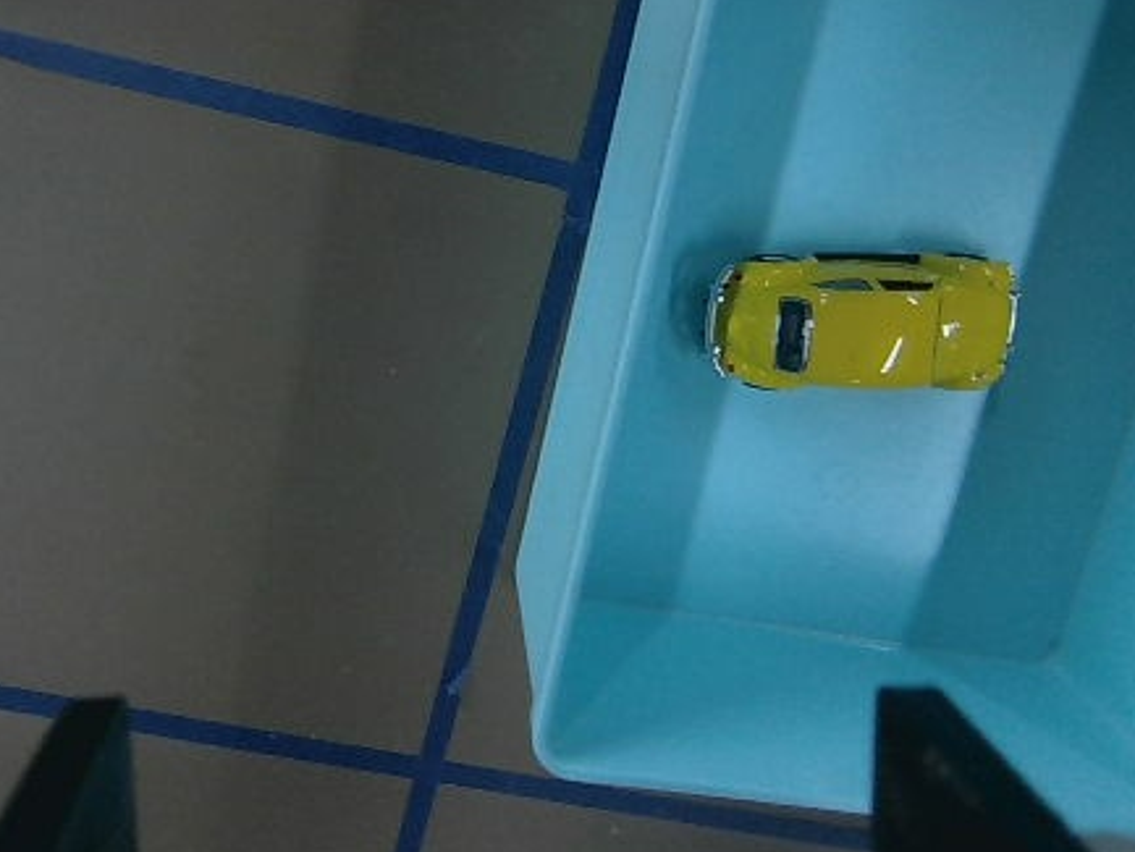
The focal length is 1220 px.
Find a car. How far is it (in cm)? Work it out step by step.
Pixel: (832, 318)
Endpoints: (706, 321), (1013, 321)
Apparent span = 1013 - 706 = 307 px
Physical span ≈ 10.5 cm
Depth = focal length * physical span / apparent span = 1220 * 10.5 / 307 = 41.7 cm
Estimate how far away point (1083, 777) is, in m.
0.42
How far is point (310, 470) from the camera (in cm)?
45.3
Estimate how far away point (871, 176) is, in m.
0.43
